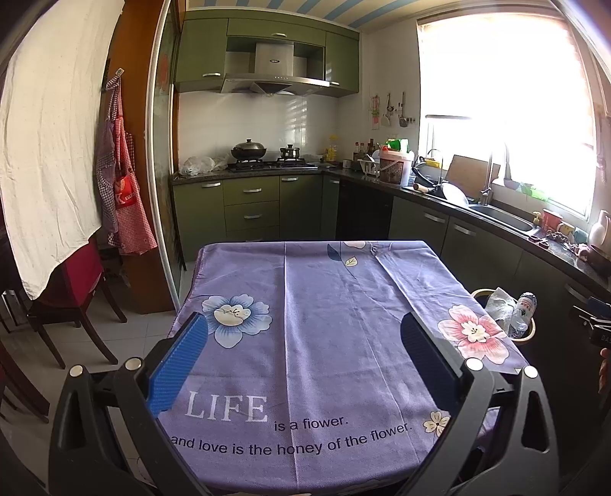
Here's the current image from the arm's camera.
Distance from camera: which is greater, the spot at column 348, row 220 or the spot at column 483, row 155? spot at column 348, row 220
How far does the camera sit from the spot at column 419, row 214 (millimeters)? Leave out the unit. 1112
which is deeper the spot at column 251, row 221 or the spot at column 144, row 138 spot at column 251, row 221
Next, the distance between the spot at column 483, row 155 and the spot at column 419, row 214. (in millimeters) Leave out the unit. 775
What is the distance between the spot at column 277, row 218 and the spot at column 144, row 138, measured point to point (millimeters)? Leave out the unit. 1291
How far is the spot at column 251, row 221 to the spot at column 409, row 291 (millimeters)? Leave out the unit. 1639
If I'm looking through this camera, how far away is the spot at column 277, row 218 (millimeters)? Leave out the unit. 2008
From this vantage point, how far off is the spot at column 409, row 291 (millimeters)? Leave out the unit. 467
